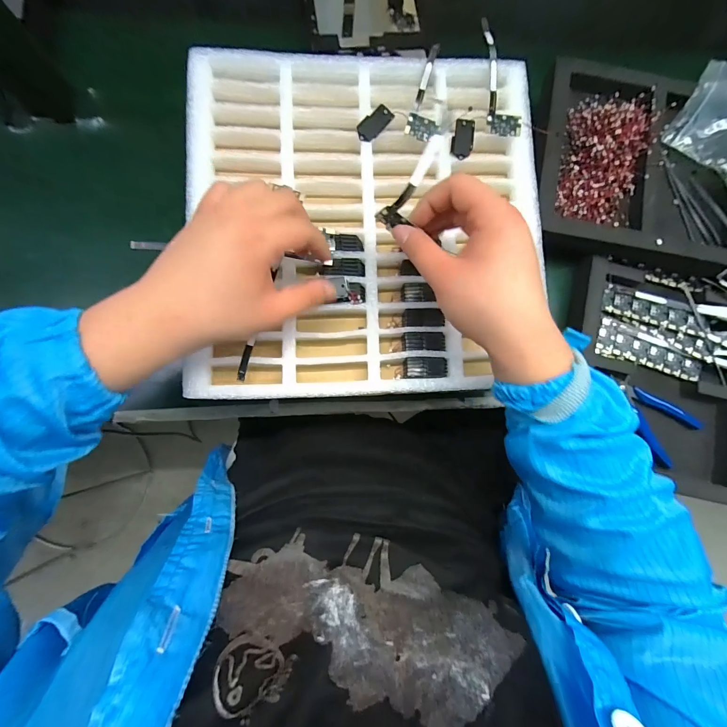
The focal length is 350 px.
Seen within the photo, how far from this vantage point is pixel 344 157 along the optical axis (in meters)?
0.351

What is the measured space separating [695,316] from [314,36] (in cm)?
58.3

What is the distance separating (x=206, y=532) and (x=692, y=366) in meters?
0.553

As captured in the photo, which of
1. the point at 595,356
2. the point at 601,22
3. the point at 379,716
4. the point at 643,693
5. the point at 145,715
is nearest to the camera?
the point at 145,715

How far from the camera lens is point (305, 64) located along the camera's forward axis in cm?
35.4

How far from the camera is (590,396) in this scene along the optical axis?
0.788 ft

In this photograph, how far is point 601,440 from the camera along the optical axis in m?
0.236

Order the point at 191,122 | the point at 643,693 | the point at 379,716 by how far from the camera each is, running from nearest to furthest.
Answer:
1. the point at 379,716
2. the point at 643,693
3. the point at 191,122

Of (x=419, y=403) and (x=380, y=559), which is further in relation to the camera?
(x=419, y=403)

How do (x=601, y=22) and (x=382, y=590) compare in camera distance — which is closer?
(x=382, y=590)

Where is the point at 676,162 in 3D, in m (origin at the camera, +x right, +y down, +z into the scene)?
(0.379, -0.243, 0.426)

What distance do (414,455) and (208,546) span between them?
0.284 m

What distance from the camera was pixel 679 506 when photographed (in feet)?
0.858

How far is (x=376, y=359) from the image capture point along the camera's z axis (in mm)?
329

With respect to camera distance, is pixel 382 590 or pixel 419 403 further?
pixel 419 403

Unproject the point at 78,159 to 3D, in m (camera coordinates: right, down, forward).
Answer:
(-0.357, -0.255, 0.441)

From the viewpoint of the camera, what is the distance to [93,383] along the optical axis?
0.222 metres

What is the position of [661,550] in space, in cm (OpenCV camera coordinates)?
(20.4, 12.8, 24.1)

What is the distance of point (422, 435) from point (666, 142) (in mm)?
496

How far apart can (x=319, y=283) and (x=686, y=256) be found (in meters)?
0.434

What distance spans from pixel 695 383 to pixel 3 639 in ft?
2.200

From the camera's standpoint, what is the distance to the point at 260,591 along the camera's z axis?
230 mm

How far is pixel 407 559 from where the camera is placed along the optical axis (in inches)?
11.06
